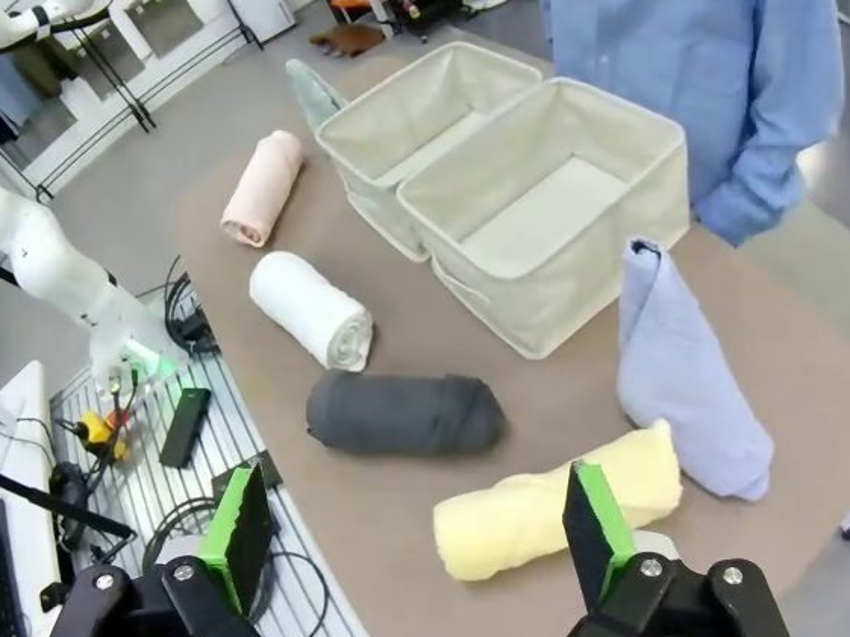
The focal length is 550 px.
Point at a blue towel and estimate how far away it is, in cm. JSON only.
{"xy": [675, 376], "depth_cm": 42.7}
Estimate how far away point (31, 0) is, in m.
2.736
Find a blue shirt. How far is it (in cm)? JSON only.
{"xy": [718, 41], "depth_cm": 52.5}
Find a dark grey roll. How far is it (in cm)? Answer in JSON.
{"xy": [362, 414], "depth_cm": 55.4}
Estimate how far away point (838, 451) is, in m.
0.417
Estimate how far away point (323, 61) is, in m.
3.131
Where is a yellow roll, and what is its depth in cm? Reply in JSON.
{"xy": [490, 531], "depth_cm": 43.8}
